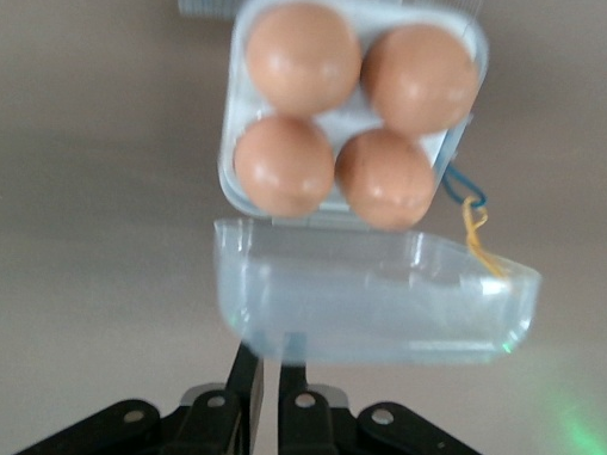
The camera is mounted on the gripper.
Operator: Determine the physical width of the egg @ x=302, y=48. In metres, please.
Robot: 0.044 m.
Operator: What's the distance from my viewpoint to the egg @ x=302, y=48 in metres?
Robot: 0.168 m.
